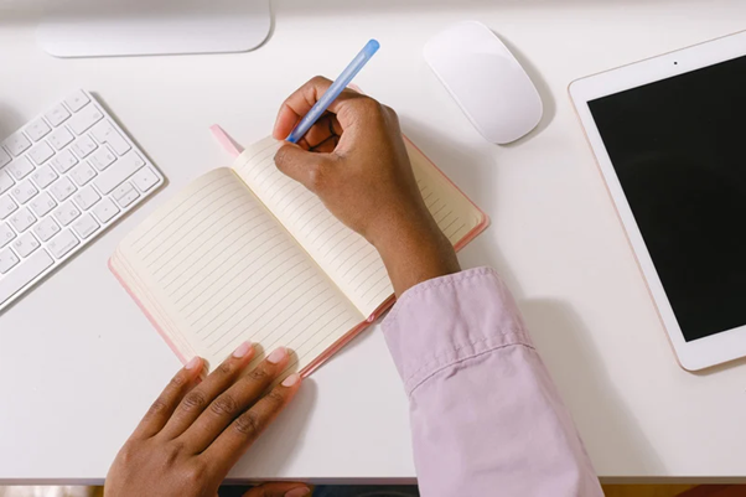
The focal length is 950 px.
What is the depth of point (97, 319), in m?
0.743
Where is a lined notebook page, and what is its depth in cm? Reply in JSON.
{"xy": [335, 234], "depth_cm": 74.7}
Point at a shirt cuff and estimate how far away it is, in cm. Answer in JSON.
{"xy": [451, 324], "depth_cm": 68.0}
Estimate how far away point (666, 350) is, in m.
0.717
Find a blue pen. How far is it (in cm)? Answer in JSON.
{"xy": [333, 92], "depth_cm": 72.5}
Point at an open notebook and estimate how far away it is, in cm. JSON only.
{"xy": [265, 260], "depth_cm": 73.8}
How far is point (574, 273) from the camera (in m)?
0.744
